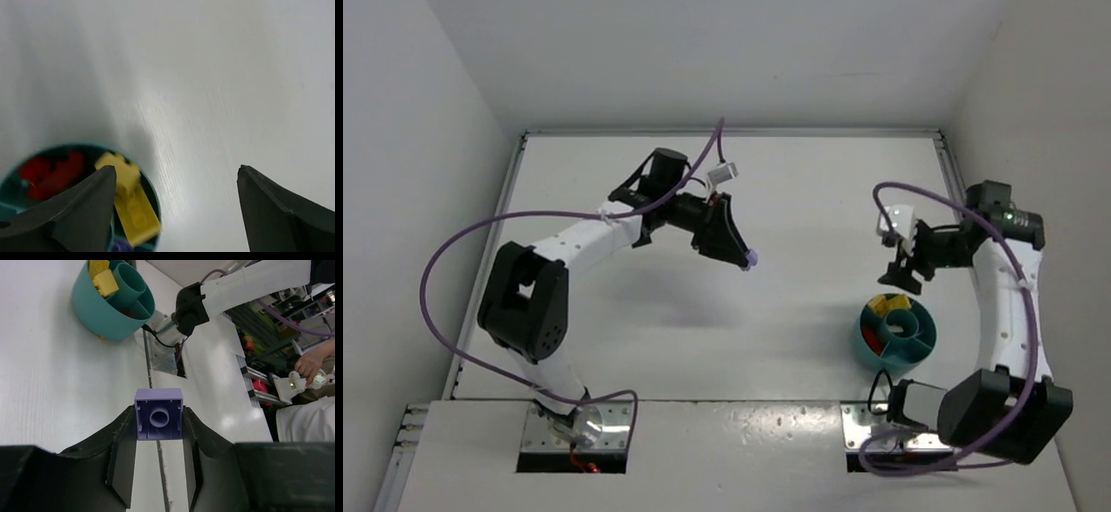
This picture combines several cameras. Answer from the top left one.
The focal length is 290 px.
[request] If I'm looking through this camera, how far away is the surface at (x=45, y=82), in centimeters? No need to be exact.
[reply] 33 cm or so.
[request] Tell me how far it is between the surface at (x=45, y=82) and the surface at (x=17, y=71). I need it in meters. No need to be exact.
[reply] They're about 0.03 m apart.
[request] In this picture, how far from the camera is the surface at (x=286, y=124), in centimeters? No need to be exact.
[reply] Depth: 39 cm.
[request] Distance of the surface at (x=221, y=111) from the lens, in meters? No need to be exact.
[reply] Maybe 0.37 m.
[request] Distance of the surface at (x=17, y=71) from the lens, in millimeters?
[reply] Maybe 328 mm.
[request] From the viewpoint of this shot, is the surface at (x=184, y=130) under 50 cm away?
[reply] Yes.
